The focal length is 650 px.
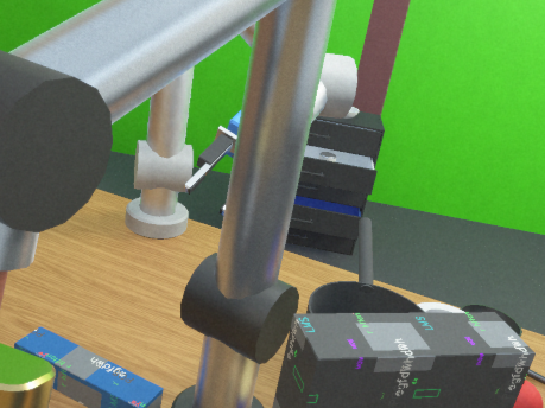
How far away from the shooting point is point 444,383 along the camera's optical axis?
48.1 cm

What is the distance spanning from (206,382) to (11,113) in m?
0.453

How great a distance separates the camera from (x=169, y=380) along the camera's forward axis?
0.814 meters

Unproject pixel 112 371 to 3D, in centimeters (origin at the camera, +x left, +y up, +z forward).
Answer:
(18.8, -19.6, 75.2)

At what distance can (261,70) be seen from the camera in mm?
548

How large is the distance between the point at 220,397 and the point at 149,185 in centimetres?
51.5

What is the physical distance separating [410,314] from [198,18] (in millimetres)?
276

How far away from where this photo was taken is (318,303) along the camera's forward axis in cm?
91.3

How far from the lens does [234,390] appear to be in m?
0.678

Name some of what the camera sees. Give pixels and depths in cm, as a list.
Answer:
- box [95,381]: 73.3 cm

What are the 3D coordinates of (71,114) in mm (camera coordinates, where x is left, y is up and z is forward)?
(104, 46, 331)

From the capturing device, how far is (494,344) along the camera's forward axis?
49.4cm

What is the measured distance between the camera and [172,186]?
1119 mm

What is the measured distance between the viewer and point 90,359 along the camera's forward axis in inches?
30.08
